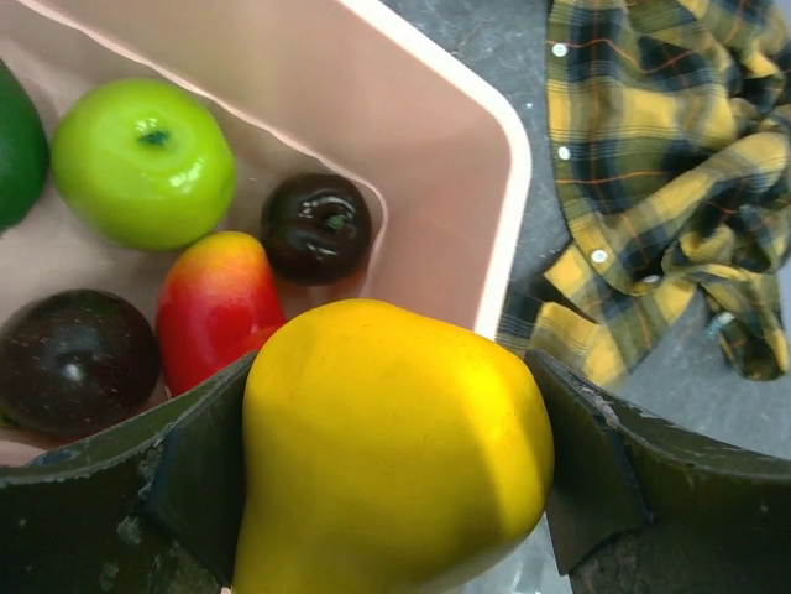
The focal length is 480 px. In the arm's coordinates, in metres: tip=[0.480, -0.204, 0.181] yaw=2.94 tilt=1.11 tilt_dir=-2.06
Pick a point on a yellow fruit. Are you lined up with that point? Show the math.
Yellow fruit: pixel (399, 457)
Spot straight below the gripper: (395, 358)
Error right in the picture ≈ -0.028 m
Error up in the picture ≈ -0.020 m
Picture right, in the arm's axes = (cos(yaw), sin(yaw)) = (cos(2.94), sin(2.94)) = (-0.980, 0.200)
Picture up, in the arm's axes = (-sin(yaw), cos(yaw)) = (-0.200, -0.980)
Move = error right * picture right + error up * picture up = -0.028 * (-0.980, 0.200) + (-0.020) * (-0.200, -0.980) = (0.031, 0.014) m
Goal = tip + move = (0.480, -0.204) + (0.031, 0.014) = (0.511, -0.190) m
Distance to move = sqrt(0.031^2 + 0.014^2) = 0.034 m
Lined up (within 0.02 m)? 0.034 >= 0.02, so no
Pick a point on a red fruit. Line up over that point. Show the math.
Red fruit: pixel (220, 309)
Spot straight below the gripper: (395, 358)
Error right in the picture ≈ -0.038 m
Error up in the picture ≈ 0.024 m
Picture right, in the arm's axes = (cos(yaw), sin(yaw)) = (cos(2.94), sin(2.94)) = (-0.980, 0.200)
Picture up, in the arm's axes = (-sin(yaw), cos(yaw)) = (-0.200, -0.980)
Move = error right * picture right + error up * picture up = -0.038 * (-0.980, 0.200) + 0.024 * (-0.200, -0.980) = (0.032, -0.031) m
Goal = tip + move = (0.480, -0.204) + (0.032, -0.031) = (0.512, -0.235) m
Distance to move = sqrt(0.032^2 + (-0.031)^2) = 0.045 m
Lined up before moving (within 0.02 m)? 0.045 >= 0.02, so no
